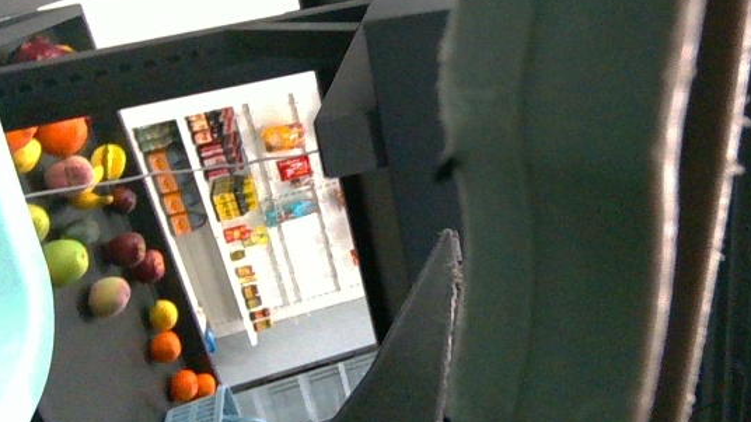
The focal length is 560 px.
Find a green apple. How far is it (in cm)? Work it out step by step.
Location: (66, 255)
Edges: (61, 238), (73, 283)
Size in pixels = sqrt((73 - 61)^2 + (283 - 238)^2) = 47 px
Real size: about 8.2 cm
Distance from the camera = focal length * real size / size in pixels = 560 * 8.2 / 47 = 97.7 cm
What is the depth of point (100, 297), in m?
1.121
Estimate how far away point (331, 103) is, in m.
0.282
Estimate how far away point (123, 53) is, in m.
0.595
